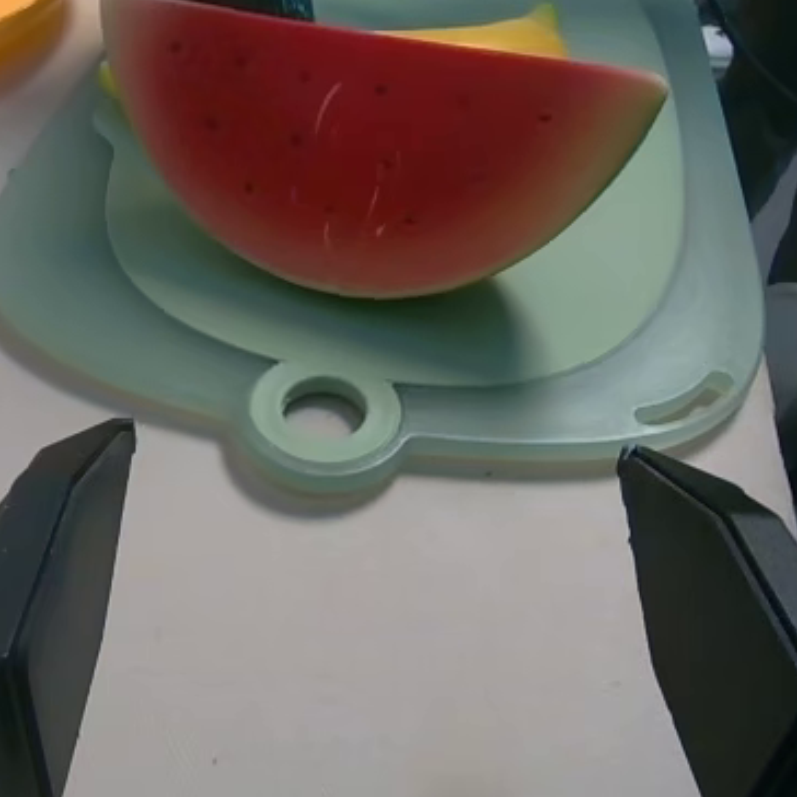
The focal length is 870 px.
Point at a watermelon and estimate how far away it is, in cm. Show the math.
Position in the image: (375, 165)
Edges: (133, 126), (594, 199)
Size in pixels = √((594 − 133)² + (199 − 126)²) = 467 px
True size ≈ 11.7 cm
Distance = focal length × true size / size in pixels = 870 × 11.7 / 467 = 21.8 cm
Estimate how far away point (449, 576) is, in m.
0.183
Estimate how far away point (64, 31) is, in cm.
34.2
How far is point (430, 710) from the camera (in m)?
0.164
